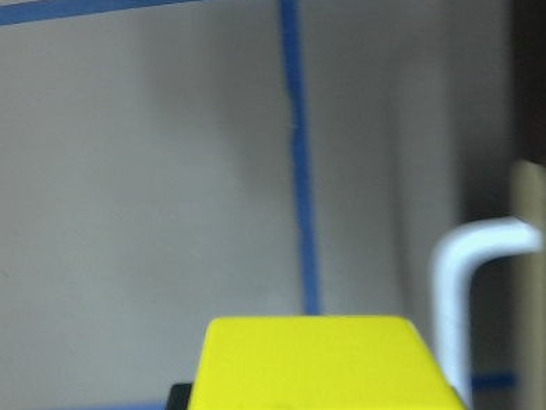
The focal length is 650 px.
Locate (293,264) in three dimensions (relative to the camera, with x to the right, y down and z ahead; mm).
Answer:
(11, 33, 361)

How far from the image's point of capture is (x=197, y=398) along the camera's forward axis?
0.12m

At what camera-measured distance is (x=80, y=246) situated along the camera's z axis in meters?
0.36

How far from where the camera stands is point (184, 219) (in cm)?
35.5

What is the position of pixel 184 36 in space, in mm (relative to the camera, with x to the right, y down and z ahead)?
(-45, -85, 329)

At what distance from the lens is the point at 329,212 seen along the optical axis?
13.93 inches

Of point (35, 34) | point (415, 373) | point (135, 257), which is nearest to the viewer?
point (415, 373)

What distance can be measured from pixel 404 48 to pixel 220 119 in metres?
0.10

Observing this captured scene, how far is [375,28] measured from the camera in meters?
0.33

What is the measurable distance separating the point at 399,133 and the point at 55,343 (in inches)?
8.95

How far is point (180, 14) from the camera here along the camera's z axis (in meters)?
0.33

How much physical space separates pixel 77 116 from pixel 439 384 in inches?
10.52

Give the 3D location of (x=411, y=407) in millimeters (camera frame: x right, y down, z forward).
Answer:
(24, 35, 114)

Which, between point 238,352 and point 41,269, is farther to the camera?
point 41,269

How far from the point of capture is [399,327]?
0.14 metres

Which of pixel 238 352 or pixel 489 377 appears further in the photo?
pixel 489 377

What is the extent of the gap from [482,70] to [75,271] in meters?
0.24

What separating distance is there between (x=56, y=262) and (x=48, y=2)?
0.457ft

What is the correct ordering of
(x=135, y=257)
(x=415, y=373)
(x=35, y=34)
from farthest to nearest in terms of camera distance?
(x=135, y=257) → (x=35, y=34) → (x=415, y=373)

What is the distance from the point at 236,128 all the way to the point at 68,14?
4.02 inches

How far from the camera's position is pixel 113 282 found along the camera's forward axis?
0.36 m

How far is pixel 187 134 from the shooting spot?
1.127 ft

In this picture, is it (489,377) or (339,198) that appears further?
(489,377)
